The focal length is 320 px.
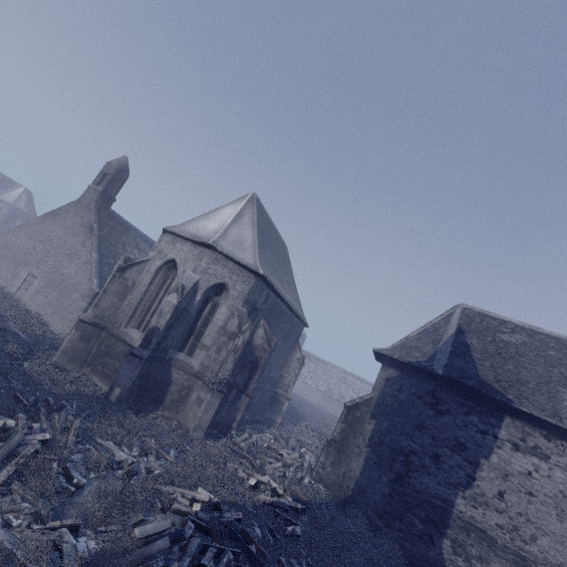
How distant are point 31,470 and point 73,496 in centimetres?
103

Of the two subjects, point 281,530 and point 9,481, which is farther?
point 281,530

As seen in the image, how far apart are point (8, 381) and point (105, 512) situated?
597 cm

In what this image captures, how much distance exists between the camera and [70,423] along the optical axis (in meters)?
8.78

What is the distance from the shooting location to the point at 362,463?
1526 centimetres

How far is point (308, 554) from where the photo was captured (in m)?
8.95

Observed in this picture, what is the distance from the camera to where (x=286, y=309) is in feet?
65.3

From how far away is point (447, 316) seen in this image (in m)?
17.8

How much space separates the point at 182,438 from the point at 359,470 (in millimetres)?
8439

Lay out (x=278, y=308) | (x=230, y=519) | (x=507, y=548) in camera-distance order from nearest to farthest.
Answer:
(x=230, y=519)
(x=507, y=548)
(x=278, y=308)

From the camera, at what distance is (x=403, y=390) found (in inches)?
609

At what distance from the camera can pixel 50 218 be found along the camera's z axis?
23.7 m

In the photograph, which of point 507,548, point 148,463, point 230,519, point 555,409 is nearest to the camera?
point 230,519

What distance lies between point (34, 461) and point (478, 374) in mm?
15479

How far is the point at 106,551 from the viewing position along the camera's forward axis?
5.52 meters

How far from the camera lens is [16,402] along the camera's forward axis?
862 centimetres

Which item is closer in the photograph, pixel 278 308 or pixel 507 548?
pixel 507 548

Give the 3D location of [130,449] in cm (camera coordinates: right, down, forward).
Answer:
(-465, 502, 962)

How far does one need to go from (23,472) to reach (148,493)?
2.75 meters

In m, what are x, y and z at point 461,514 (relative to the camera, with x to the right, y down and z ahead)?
(6.70, 8.72, 12.55)

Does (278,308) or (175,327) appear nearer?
(175,327)

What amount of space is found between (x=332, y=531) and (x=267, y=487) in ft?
8.36

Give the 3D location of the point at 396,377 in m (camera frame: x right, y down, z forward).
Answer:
(5.53, 4.62, 16.13)
